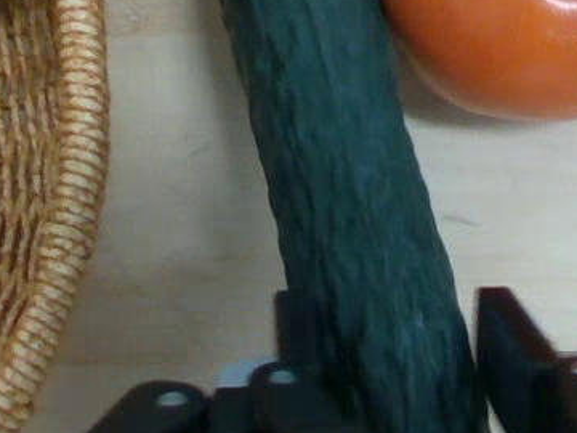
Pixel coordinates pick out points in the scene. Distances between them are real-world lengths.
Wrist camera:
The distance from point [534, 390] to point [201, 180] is 13.0 centimeters.
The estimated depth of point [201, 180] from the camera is 26.3 centimeters.
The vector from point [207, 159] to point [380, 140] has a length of 8.2 centimeters.
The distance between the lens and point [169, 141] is 26.5 centimeters.
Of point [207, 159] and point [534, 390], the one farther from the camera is point [207, 159].
